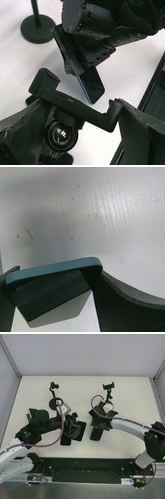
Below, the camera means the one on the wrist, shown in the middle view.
Query: Compute the depth of pixel (109, 217) in camera coordinates. [mm] Roughly is fine.
Result: About 193 mm.
Query: Is pixel (51, 268) nearer the camera than pixel (127, 206), or is it the reverse?
Result: Pixel (51, 268).
Query: Looking at this photo, what's the depth of the phone at (50, 287)? [mm] Roughly is fine.
Result: About 112 mm.
Query: Checking: how far is pixel (101, 297) from my camera right now? [mm] Roughly is fine.
Result: About 123 mm.
Query: Distance from camera to pixel (4, 219) minus distance to pixel (16, 280): what is it? [mm] Roughly is fine.
Result: About 93 mm.
